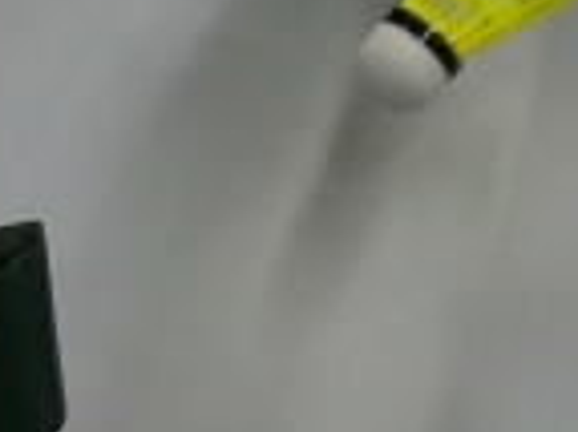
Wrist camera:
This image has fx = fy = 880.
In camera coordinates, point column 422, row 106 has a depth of 25.0 centimeters.
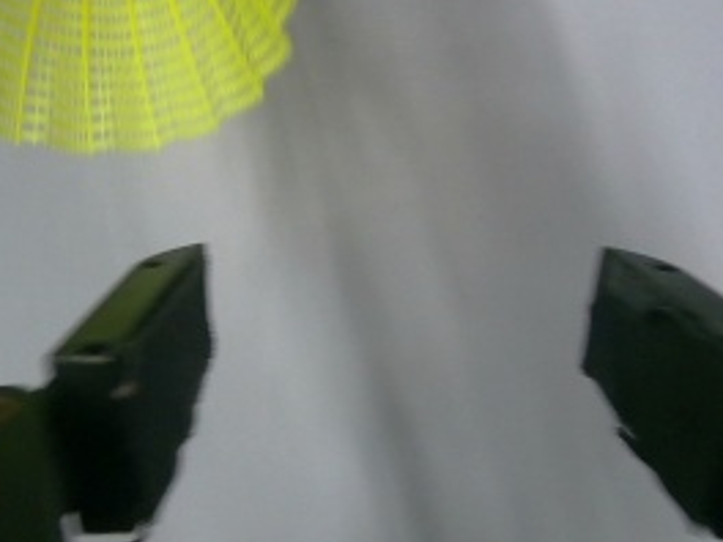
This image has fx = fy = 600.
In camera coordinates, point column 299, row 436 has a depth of 18.9 centimeters.
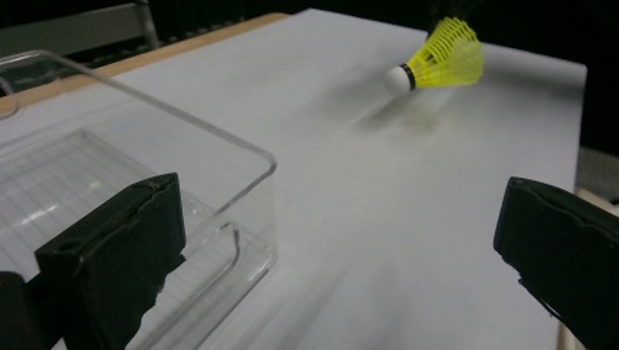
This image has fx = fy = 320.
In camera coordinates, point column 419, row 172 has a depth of 27.9 centimeters.
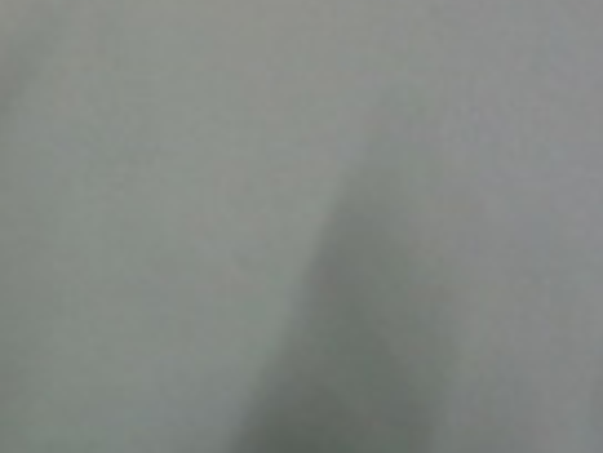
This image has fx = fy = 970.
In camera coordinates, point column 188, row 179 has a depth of 14.1 centimeters.
